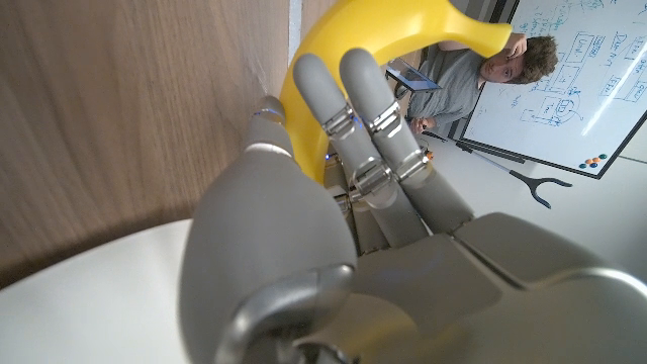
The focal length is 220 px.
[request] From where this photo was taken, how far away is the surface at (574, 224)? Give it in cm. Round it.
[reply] Around 176 cm.
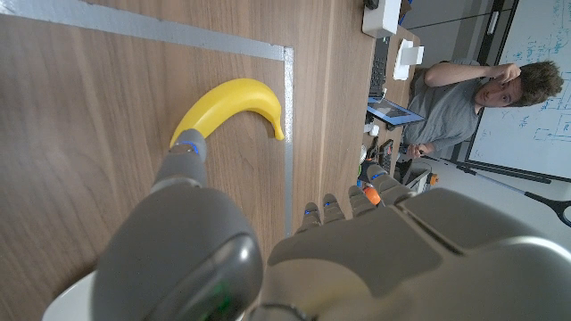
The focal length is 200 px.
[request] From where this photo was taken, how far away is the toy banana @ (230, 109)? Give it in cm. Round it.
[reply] Around 24 cm.
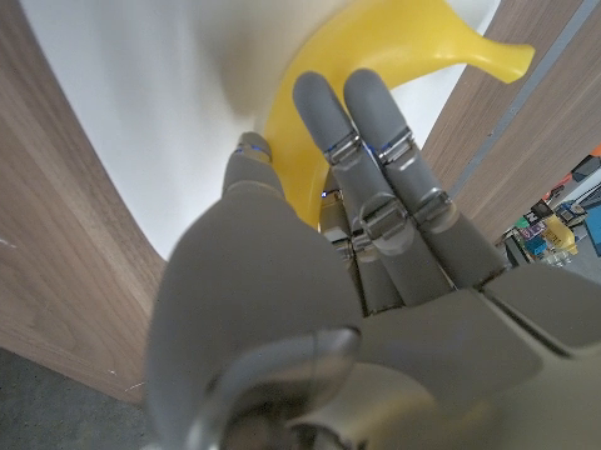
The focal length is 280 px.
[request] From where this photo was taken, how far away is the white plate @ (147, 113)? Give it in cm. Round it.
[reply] Around 14 cm.
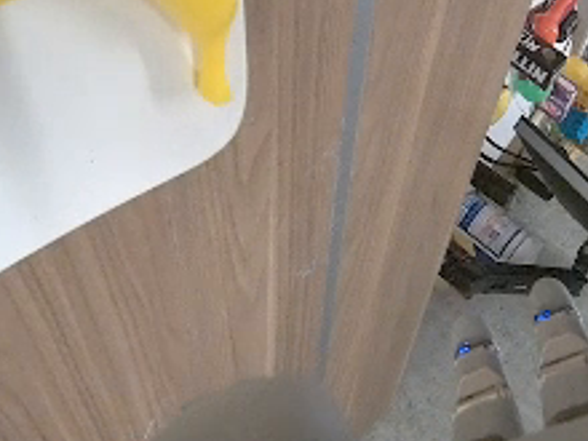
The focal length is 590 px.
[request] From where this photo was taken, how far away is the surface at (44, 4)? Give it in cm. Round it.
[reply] Around 26 cm.
